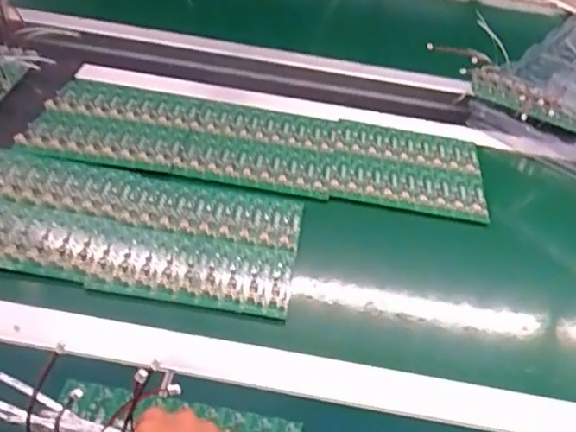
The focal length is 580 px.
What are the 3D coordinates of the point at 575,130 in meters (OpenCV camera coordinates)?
(0.422, -0.125, 0.845)

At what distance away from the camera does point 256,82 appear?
0.932 metres

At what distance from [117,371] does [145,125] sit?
1.155 feet

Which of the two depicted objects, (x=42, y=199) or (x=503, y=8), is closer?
(x=42, y=199)

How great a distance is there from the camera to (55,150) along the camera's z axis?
2.300ft

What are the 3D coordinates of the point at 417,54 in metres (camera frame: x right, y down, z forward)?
(0.317, -0.394, 1.414)

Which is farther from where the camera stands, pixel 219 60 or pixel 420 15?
pixel 420 15

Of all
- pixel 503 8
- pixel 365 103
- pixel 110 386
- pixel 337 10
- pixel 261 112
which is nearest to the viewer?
pixel 110 386

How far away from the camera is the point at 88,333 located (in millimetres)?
529

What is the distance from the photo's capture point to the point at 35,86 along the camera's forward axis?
2.613ft

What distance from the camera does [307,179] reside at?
0.711 meters

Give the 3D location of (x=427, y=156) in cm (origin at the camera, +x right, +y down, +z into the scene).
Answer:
(18.5, -7.9, 77.1)

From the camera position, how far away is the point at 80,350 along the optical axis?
0.517 m

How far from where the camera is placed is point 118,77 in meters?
0.848

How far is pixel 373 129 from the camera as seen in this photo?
796mm

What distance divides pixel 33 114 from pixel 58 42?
211mm

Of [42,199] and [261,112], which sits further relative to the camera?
[261,112]

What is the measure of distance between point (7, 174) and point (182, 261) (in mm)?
227

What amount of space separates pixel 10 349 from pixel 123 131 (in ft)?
1.043

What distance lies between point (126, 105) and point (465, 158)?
0.456 meters

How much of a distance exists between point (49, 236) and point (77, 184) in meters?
0.081

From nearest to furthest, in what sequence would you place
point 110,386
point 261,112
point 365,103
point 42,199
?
point 110,386
point 42,199
point 261,112
point 365,103

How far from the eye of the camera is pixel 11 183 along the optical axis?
2.096 ft
